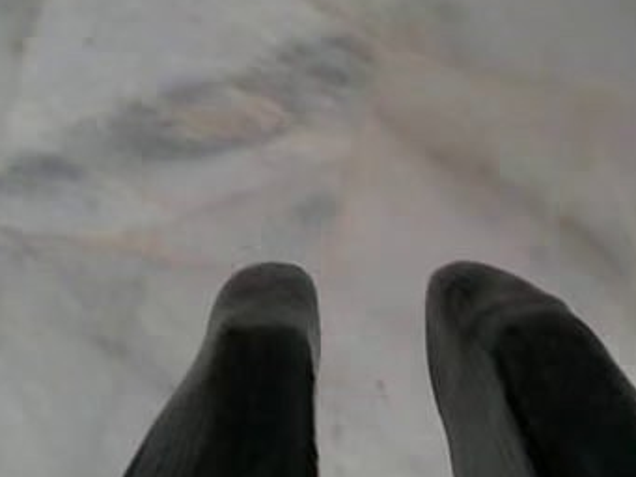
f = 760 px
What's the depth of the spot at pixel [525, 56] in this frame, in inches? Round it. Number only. 33
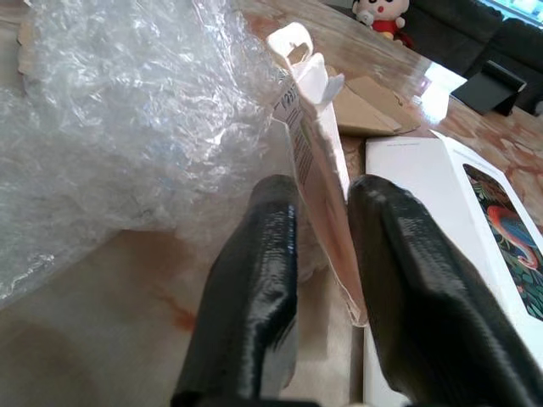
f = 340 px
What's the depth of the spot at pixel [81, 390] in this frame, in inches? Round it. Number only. 3
